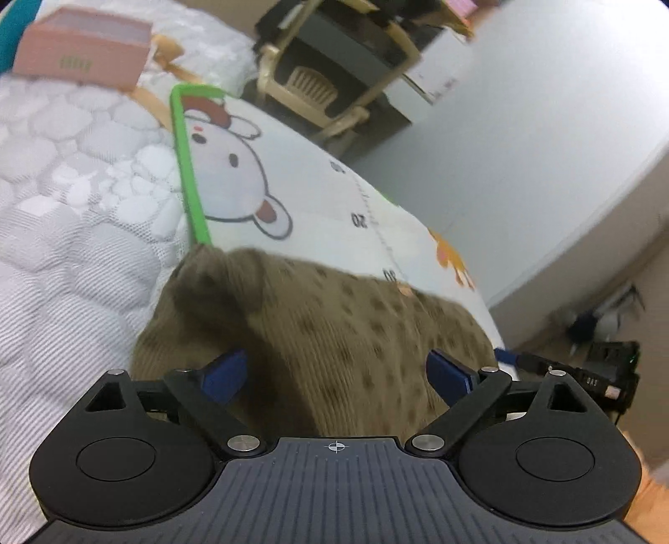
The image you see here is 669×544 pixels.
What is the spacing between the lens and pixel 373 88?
1019 mm

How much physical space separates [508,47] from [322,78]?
104.7 centimetres

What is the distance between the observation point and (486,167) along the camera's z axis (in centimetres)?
108.2

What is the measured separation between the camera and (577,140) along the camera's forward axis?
0.757m

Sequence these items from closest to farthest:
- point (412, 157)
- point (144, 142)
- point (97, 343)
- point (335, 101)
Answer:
point (97, 343) < point (144, 142) < point (335, 101) < point (412, 157)

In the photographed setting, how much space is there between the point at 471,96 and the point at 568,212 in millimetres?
830

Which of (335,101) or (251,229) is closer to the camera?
(251,229)

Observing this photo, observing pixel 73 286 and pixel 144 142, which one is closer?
pixel 73 286

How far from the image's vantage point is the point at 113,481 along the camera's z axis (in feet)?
0.128

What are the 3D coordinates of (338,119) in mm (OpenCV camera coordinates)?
(12, -596, 1082)

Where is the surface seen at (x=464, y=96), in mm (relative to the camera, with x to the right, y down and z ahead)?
(650, -907, 1276)

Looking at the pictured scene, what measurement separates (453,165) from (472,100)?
396 millimetres

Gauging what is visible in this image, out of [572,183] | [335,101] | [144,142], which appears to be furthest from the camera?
[335,101]

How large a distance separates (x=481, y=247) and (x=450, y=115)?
0.762m

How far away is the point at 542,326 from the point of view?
3.756 feet

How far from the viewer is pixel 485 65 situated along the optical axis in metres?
1.193

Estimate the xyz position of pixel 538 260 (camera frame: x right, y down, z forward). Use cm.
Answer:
(63.6, -4.8, 82.1)

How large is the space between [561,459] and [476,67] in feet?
5.926

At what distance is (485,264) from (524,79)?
2.943ft

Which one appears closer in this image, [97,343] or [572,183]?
[97,343]

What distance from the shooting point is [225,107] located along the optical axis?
0.367 meters

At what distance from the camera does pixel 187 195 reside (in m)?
0.250

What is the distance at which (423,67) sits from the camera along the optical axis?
54.56 inches
